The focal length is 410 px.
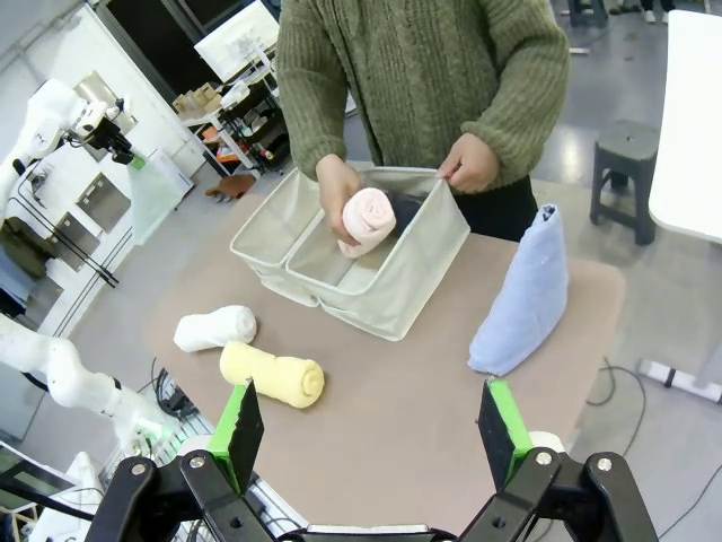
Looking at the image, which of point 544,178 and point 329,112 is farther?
point 544,178

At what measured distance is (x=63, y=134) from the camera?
0.72 metres

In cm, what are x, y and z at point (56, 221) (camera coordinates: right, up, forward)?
(-309.8, 58.0, 325.6)

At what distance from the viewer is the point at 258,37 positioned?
9.828 feet

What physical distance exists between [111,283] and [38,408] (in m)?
1.59

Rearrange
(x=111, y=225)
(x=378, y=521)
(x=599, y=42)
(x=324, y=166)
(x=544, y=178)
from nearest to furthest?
(x=378, y=521) < (x=324, y=166) < (x=544, y=178) < (x=599, y=42) < (x=111, y=225)

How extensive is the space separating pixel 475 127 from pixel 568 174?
1661 mm

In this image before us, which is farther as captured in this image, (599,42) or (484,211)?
(599,42)

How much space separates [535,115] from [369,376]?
509 millimetres

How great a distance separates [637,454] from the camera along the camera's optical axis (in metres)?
1.07

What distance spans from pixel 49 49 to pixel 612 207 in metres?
5.05

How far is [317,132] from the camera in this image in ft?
2.30

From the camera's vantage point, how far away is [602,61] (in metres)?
2.40

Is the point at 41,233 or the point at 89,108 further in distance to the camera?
the point at 41,233

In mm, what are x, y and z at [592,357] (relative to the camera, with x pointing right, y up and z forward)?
(329, -113, 528)

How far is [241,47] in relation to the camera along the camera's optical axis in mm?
2959

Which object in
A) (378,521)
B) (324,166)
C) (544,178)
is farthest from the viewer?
(544,178)

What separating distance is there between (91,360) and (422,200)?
3.57 metres

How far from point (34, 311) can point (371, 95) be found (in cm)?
420.9

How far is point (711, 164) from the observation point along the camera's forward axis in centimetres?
60.7

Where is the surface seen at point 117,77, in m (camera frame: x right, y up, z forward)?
(-2.732, 2.223, 3.539)

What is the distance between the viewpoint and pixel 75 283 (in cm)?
349.9

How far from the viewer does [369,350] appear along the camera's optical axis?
0.72m
